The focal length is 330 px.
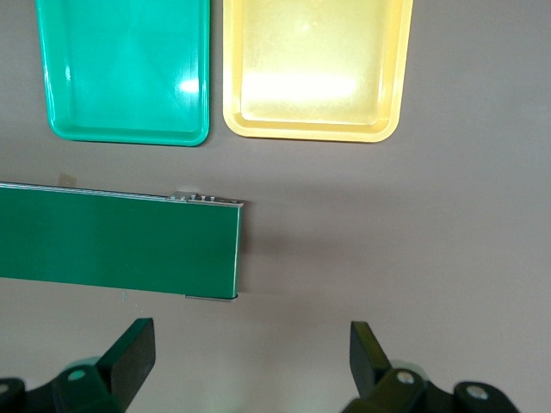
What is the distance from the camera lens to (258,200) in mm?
557

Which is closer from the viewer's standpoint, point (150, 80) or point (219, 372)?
point (150, 80)

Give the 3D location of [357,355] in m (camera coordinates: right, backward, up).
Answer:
(0.032, -0.134, -0.060)

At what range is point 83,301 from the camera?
61.2 cm

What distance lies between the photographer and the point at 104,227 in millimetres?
503

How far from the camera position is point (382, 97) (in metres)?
0.509

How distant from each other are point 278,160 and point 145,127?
0.727ft

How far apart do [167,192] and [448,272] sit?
1.640 feet

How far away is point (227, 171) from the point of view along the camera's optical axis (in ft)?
1.797

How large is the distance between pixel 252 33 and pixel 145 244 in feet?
1.176

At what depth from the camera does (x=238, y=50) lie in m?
0.499

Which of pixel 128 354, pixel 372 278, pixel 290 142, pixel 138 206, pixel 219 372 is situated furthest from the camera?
pixel 219 372

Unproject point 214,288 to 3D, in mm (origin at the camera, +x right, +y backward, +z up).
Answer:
(-99, -523, -127)

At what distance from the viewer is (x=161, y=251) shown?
1.672ft

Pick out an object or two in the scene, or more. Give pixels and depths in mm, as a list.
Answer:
- long dark-green conveyor belt [116,245]: 508 mm
- yellow tray [313,69]: 508 mm

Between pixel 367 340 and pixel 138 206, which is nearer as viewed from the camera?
pixel 367 340

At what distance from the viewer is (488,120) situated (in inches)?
20.26

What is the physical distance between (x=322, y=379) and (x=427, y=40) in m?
0.607
